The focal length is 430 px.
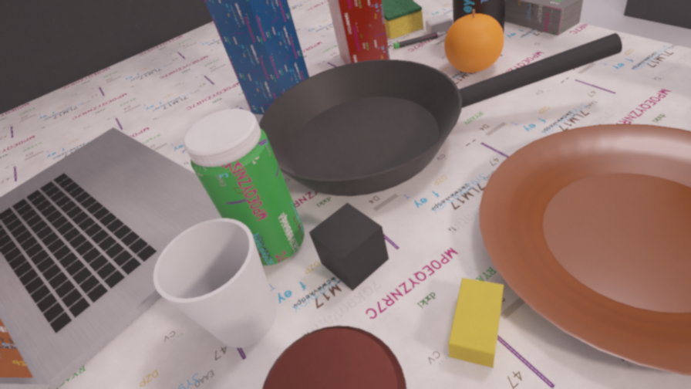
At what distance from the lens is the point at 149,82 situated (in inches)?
31.25

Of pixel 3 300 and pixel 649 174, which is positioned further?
pixel 3 300

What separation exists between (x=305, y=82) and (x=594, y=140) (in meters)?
0.352

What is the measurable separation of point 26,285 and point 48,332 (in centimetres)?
8.3

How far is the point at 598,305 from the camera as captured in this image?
314 millimetres

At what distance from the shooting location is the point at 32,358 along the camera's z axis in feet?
1.242

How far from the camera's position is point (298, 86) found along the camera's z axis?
57.4cm

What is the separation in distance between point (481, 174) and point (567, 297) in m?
0.161

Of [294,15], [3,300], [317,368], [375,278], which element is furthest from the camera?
[294,15]

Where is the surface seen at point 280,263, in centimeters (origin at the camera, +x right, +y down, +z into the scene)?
(-6.3, 6.7, 41.6)

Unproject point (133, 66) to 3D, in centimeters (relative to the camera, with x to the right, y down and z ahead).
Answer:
(-42.9, -25.8, 86.6)

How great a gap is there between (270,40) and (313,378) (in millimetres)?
441

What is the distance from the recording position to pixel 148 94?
2.479 feet

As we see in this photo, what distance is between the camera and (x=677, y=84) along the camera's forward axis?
19.08 inches

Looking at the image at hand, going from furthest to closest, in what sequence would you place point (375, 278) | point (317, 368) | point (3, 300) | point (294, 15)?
point (294, 15)
point (3, 300)
point (375, 278)
point (317, 368)

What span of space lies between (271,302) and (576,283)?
0.800 ft

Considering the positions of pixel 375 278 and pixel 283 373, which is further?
pixel 375 278

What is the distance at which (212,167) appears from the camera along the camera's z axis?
1.088ft

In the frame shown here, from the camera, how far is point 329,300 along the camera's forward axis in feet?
1.227

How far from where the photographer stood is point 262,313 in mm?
344

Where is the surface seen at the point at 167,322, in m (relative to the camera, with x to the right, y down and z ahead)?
(-0.163, 0.117, 0.393)

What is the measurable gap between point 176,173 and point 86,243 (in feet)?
0.420

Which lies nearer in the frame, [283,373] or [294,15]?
[283,373]
